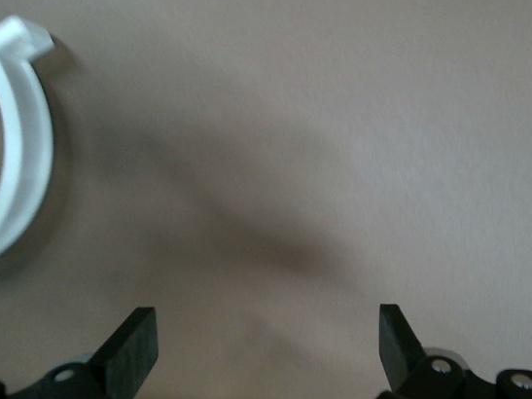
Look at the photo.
The approach depth from the fingertips to the white curved strip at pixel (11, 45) is about 0.025 meters.
Lining the jaws up with the white curved strip requires a translation of 0.125 meters to the left and 0.121 meters up.
